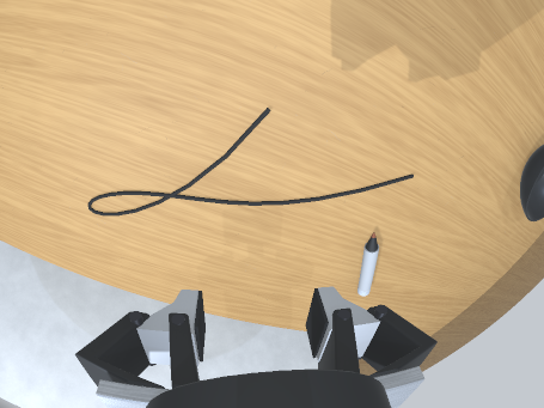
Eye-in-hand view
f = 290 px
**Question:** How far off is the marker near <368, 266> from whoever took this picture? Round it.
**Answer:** 0.34 meters.

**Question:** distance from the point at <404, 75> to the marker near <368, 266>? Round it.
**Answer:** 0.22 meters.

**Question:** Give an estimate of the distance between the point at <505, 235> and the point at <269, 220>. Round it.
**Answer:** 0.41 meters.

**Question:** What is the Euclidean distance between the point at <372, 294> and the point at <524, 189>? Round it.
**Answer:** 0.27 meters.

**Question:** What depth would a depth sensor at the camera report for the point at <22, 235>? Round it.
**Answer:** 0.29 meters.

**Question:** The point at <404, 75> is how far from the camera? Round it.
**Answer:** 0.22 meters.

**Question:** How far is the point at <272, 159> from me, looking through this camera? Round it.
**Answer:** 0.26 meters.

